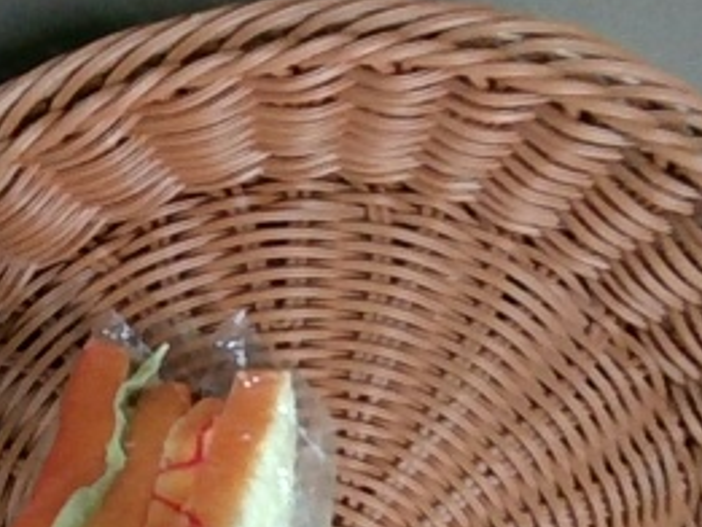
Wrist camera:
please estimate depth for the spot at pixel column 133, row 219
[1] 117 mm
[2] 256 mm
2
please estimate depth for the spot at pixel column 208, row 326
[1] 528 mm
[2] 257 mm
2
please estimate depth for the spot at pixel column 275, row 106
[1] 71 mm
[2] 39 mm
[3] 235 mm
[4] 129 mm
3
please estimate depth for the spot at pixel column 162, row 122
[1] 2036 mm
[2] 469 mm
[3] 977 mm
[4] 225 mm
4
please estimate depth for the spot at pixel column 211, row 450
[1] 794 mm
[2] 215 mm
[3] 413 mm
2
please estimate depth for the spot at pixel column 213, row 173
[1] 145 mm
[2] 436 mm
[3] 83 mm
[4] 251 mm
4
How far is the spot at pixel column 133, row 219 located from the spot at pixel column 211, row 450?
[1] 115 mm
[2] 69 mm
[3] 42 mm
2
